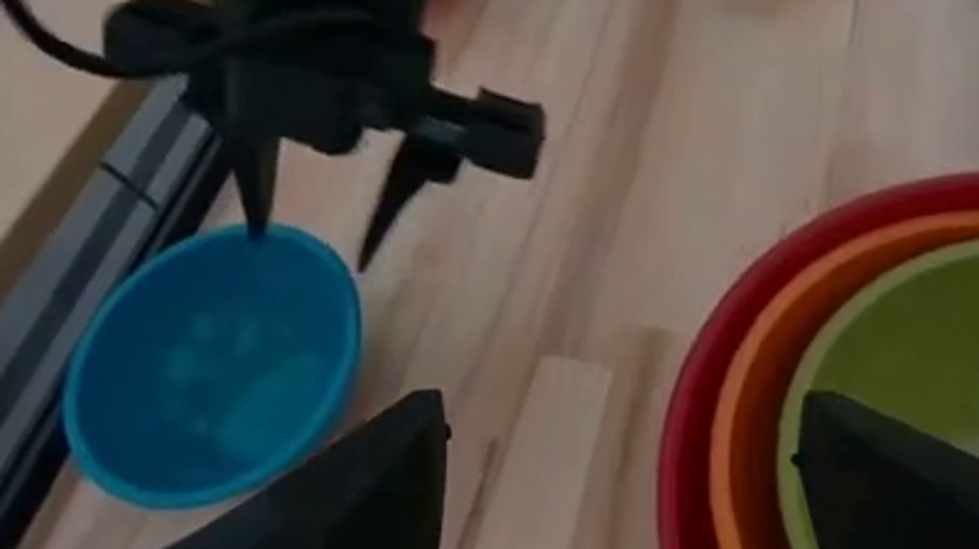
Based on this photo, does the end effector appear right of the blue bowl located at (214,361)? yes
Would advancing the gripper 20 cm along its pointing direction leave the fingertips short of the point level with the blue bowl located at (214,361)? yes
